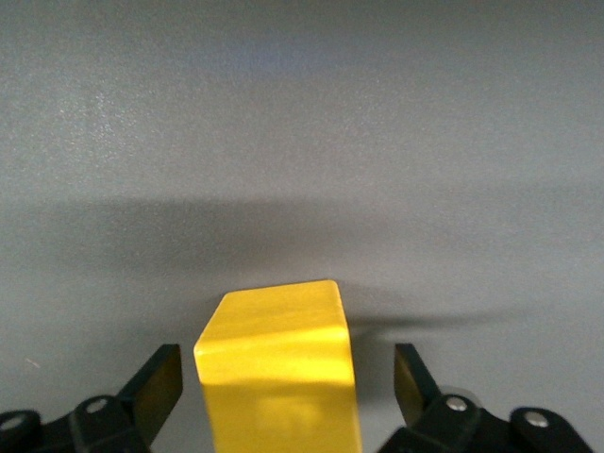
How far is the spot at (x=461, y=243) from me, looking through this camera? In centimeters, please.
15.8 cm.

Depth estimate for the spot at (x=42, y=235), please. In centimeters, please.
15.6 cm.

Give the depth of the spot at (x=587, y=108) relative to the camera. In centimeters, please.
14.9 cm.

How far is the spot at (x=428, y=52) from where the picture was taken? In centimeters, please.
14.4 cm.

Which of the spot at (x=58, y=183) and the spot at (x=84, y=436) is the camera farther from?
The spot at (x=58, y=183).

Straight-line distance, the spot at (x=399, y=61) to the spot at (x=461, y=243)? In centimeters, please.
8.0 cm.

